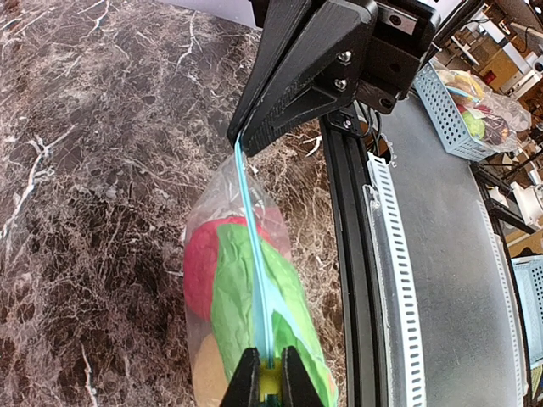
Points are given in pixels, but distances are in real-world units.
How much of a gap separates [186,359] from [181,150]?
206mm

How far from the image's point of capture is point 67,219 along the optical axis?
215mm

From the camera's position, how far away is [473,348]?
0.340m

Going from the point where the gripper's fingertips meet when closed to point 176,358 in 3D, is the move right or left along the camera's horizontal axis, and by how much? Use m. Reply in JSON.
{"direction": "left", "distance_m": 0.072}

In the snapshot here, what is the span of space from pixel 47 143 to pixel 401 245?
1.462 ft

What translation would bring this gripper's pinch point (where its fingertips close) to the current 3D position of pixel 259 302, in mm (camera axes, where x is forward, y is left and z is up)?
(7, 4, 19)

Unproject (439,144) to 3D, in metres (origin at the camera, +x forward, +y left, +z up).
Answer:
(0.599, -0.419, 0.144)

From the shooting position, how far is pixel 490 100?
22.59 inches

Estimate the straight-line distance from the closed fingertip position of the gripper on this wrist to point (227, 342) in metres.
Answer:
0.021

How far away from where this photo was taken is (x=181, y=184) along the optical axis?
0.280 meters

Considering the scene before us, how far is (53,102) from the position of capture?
0.257m

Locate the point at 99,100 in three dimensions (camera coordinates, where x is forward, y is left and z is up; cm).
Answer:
(28.4, 19.0, 12.0)

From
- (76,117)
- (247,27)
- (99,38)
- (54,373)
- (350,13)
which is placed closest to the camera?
(350,13)

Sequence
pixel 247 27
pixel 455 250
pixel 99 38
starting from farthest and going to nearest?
pixel 247 27, pixel 455 250, pixel 99 38

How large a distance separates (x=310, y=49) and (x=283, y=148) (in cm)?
25.6

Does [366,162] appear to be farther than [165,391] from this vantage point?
Yes

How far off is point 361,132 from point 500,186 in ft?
1.915

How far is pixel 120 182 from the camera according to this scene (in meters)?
0.253

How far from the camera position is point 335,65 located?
12.9 centimetres

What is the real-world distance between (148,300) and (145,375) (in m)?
0.062

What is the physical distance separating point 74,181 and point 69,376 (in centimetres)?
17.2

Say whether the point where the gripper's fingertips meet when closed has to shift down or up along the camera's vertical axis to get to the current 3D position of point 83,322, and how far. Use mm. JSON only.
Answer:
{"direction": "down", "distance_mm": 38}

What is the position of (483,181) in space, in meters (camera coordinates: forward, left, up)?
(0.636, -0.595, 0.065)

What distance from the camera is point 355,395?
24.5cm

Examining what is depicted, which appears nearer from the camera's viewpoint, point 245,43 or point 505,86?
point 245,43

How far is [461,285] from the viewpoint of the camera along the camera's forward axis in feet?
1.287

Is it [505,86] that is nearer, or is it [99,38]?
[99,38]
